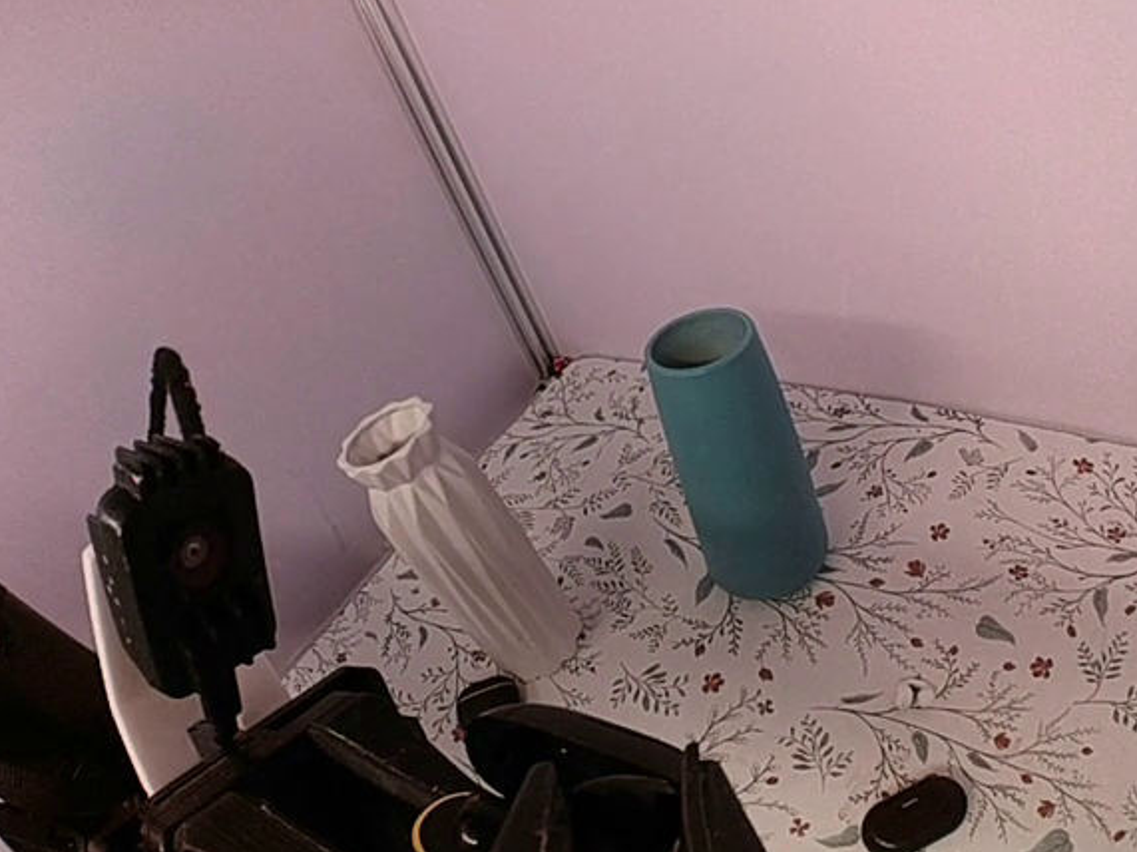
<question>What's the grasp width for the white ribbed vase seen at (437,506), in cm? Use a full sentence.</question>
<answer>Side to side, the width of the white ribbed vase seen at (437,506) is about 7.4 cm.</answer>
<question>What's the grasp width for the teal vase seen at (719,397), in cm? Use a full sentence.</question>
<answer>Side to side, the width of the teal vase seen at (719,397) is about 8.0 cm.</answer>
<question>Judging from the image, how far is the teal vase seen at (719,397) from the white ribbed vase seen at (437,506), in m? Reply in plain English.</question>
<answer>Straight-line distance, the teal vase seen at (719,397) to the white ribbed vase seen at (437,506): 0.184 m.</answer>
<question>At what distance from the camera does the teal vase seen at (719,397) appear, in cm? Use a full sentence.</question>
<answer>The distance from the camera to the teal vase seen at (719,397) is 39.4 cm.</answer>
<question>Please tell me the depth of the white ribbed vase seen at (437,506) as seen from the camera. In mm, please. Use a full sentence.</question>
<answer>The depth of the white ribbed vase seen at (437,506) is 408 mm.</answer>
